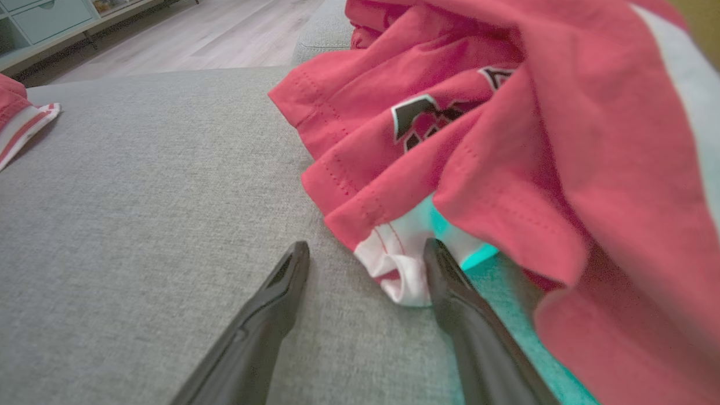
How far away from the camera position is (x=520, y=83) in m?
0.082

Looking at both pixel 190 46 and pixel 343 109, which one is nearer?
pixel 343 109

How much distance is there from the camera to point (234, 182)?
140 millimetres

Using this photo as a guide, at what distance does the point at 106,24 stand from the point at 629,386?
2.963m

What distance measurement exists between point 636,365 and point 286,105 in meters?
0.143

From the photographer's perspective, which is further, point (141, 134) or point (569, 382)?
point (141, 134)

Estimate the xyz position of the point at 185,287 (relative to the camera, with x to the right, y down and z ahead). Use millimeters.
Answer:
(-64, 31, 102)

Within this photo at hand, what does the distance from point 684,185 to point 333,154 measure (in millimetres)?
97

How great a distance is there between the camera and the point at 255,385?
6.1 cm

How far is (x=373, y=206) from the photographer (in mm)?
91

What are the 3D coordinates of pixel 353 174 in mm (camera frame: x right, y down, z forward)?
(-2, -10, 102)

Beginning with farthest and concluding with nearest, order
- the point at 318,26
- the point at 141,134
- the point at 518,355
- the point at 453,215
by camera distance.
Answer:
the point at 318,26 > the point at 141,134 > the point at 453,215 > the point at 518,355

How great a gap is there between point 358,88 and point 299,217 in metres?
0.058

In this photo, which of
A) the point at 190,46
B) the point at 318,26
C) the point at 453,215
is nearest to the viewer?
the point at 453,215

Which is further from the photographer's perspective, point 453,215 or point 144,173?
point 144,173

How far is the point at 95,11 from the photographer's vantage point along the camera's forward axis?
1.675m

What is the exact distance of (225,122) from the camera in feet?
0.609

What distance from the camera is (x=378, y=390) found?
7.4 centimetres

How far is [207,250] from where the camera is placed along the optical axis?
0.369 ft

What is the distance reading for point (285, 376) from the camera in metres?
0.079

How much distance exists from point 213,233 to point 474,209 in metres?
0.101

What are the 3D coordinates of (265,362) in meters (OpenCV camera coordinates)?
(-0.023, 0.039, 0.066)

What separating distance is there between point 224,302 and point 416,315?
2.57 inches
